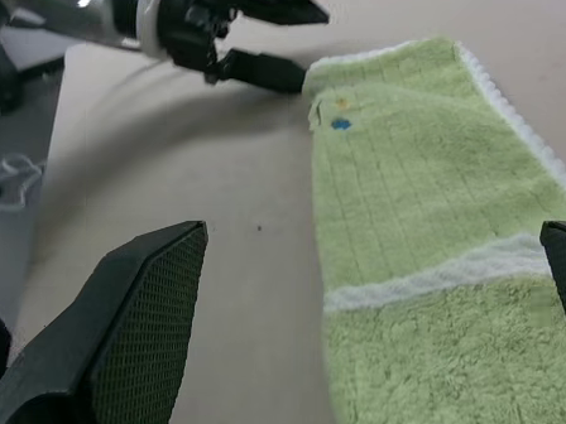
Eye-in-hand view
- How much distance separates the camera from the cloth near (431, 298)? [centimeters] Answer in a sentence.
- The estimated depth of the cloth near (431, 298) from the camera is 19.2 cm.
- The spot at pixel (422, 245) — depth? [centimeters] Answer in a sentence.
- In camera coordinates, the spot at pixel (422, 245) has a depth of 21.7 cm.
- does the spot at pixel (322, 172) exceed 60 cm in distance from the camera
Answer yes or no.
- no
- Compute the norm of the vector from the spot at pixel (364, 352) to the cloth near (431, 298). [centimeters] Answer in a sentence.
- The real-world distance between the spot at pixel (364, 352) and the cloth near (431, 298) is approximately 3.3 cm.
